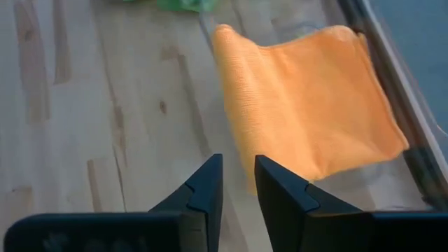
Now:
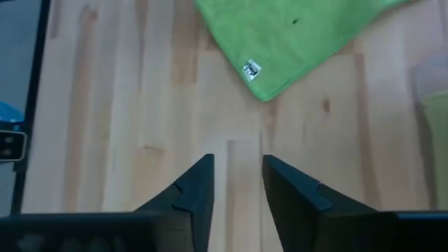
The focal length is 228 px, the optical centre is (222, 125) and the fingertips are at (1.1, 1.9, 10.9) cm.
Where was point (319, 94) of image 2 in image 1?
[155, 97]
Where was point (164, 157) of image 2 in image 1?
[33, 196]
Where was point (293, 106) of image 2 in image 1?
[136, 114]
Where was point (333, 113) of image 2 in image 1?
[169, 113]
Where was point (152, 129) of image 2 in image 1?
[17, 172]
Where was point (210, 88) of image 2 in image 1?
[63, 115]
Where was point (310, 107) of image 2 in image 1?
[150, 110]
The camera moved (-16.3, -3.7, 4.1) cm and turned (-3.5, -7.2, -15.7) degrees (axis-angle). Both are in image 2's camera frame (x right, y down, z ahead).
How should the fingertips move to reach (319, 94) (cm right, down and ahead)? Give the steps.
Match in image 1: (155, 97)
Lens distortion: small
Without the rotation = (155, 97) rotated by (3.5, 7.2, 15.7) degrees = (196, 71)
Parallax in x = 196 - 319 = -123 px
Pixels from centre = 196 - 222 = -26 px
Depth = (focal length * move right - pixels from centre * move ahead) / parallax = (228 * (-16.3) - (-26) * 4.1) / (-123) = (-3716.4 - (-106.6)) / (-123) = -3609.8 / (-123) = 29.3 cm
Right of the camera = (x - centre x) * depth / focal length = (319 - 222) * 29.3 / 228 = 12.5 cm
Down from the camera = (y - centre y) * depth / focal length = (94 - 125) * 29.3 / 228 = -4.0 cm
From the fingertips = (right, down, depth) - fingertips = (12.5, -4.0, 29.3) - (1.1, 1.9, 10.9) = (11.4, -5.9, 18.4) cm
If I closed now, would that point be between the fingertips? no
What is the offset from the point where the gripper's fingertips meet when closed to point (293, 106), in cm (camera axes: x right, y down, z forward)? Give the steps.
Match in image 1: (136, 114)
Lens distortion: small
Without the rotation = (136, 114) rotated by (3.5, 7.2, 15.7) degrees = (174, 82)
Parallax in x = 174 - 293 = -119 px
Pixels from centre = 174 - 222 = -48 px
Depth = (focal length * move right - pixels from centre * move ahead) / parallax = (228 * (-16.3) - (-48) * 4.1) / (-119) = (-3716.4 - (-196.8)) / (-119) = -3519.6 / (-119) = 29.6 cm
Right of the camera = (x - centre x) * depth / focal length = (293 - 222) * 29.6 / 228 = 9.2 cm
Down from the camera = (y - centre y) * depth / focal length = (106 - 125) * 29.6 / 228 = -2.5 cm
From the fingertips = (right, down, depth) - fingertips = (9.2, -2.5, 29.6) - (1.1, 1.9, 10.9) = (8.1, -4.4, 18.7) cm
If I closed now, would that point be between the fingertips? no
